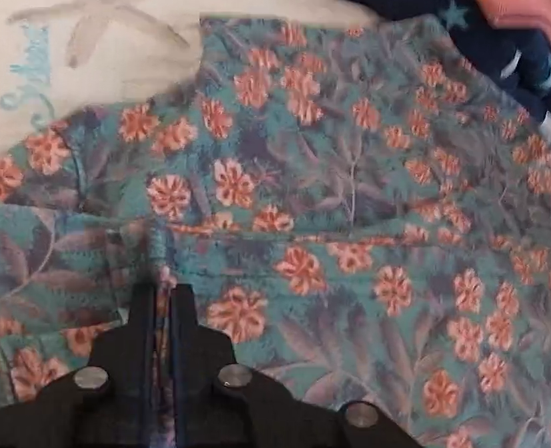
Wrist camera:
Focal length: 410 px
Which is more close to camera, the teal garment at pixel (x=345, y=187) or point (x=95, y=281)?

Checking the teal garment at pixel (x=345, y=187) against point (x=95, y=281), the one with less depth is point (x=95, y=281).

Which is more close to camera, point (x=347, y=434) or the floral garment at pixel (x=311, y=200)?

Checking point (x=347, y=434) against the floral garment at pixel (x=311, y=200), the one with less depth is point (x=347, y=434).

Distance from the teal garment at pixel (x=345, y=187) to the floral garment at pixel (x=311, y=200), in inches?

A straight line from the floral garment at pixel (x=311, y=200) to the teal garment at pixel (x=345, y=187) would be 0.8 in long.

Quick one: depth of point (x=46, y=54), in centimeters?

Point (x=46, y=54) sits 16.7 cm from the camera.

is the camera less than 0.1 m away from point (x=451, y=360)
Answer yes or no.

No.

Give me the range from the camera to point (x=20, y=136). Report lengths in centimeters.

From where the picture was taken, point (x=20, y=136) is about 13.9 cm away.

